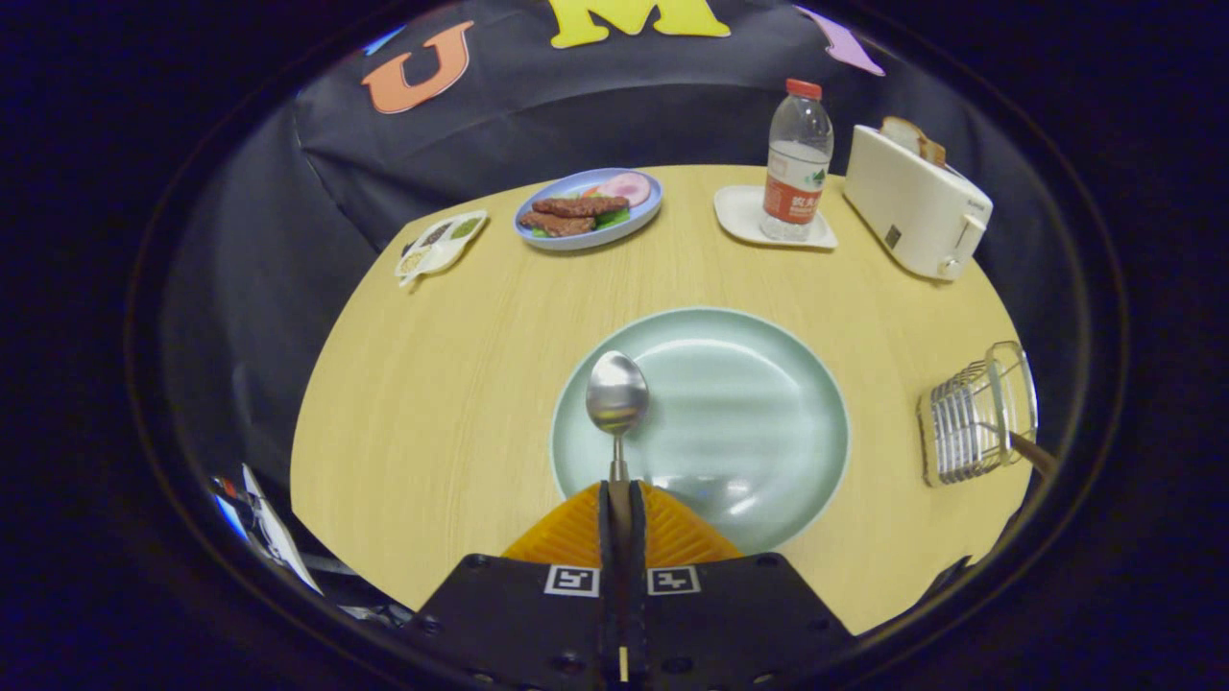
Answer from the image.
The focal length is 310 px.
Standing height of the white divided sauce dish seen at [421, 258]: 24 millimetres
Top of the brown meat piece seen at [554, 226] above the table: 32 millimetres
